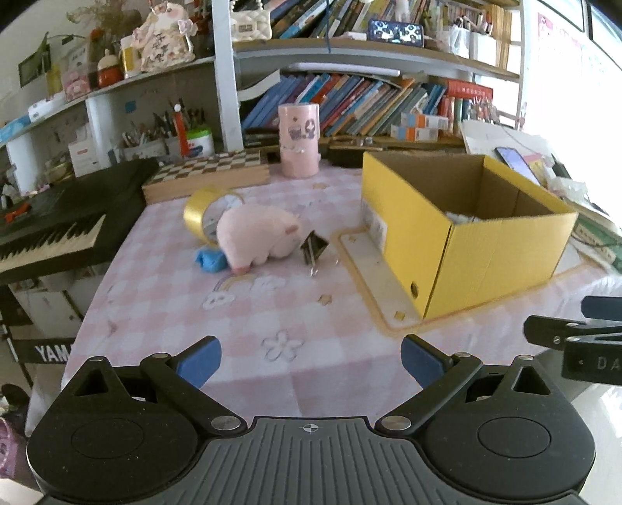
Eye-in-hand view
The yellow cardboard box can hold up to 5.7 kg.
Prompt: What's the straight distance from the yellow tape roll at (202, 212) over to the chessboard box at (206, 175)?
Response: ~24.1 centimetres

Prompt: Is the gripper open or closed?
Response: The gripper is open, with its two jaws spread apart.

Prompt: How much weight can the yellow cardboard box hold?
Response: The yellow cardboard box can hold up to 5.7 kg.

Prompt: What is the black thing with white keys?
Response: A Yamaha keyboard

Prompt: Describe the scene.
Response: A table with a pink checked cover holds an open cardboard box, a plush pig, a roll of tape, a pink cup and a chessboard box. Shelves full of books stand behind it, and a keyboard is on the left. Black gripper parts show along the bottom and right edges.

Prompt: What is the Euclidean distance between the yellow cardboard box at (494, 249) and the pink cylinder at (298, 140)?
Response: roughly 45.3 centimetres

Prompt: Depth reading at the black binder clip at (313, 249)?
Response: 35.5 centimetres, roughly.

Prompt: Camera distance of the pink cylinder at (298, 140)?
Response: Around 56.6 centimetres.

